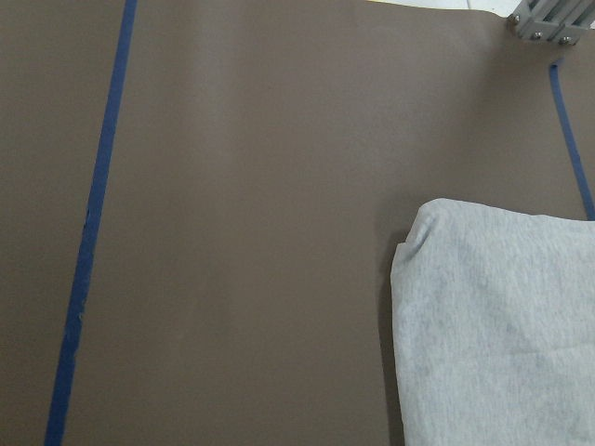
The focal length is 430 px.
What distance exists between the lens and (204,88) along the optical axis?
34.7 cm

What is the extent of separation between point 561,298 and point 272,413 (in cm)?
22.9

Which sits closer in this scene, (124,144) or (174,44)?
(124,144)

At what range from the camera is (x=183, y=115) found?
335mm

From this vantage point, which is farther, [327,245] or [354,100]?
[354,100]

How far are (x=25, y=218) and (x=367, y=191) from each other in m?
0.24

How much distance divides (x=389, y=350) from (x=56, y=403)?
0.21 metres

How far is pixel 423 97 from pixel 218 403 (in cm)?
29.6

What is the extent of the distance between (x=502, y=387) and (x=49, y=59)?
415mm

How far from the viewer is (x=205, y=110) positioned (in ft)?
1.11

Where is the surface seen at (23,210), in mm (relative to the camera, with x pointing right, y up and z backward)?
(-184, 10, -289)

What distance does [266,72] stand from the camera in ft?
1.19

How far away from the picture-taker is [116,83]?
336 millimetres

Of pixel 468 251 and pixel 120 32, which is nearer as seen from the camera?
pixel 468 251

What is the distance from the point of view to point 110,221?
0.968 feet

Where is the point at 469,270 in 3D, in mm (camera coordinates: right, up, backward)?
(123, -32, -309)

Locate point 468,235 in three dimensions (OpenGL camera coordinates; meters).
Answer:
(0.123, -0.007, -0.314)

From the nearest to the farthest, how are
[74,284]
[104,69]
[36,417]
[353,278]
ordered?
[36,417] < [74,284] < [353,278] < [104,69]

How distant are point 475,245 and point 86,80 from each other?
0.32 m

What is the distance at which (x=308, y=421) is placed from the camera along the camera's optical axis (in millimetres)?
269

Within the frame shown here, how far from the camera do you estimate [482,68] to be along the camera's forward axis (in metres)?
0.40

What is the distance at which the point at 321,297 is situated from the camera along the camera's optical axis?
11.80 inches

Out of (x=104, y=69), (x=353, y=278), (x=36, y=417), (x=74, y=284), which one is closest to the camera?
(x=36, y=417)
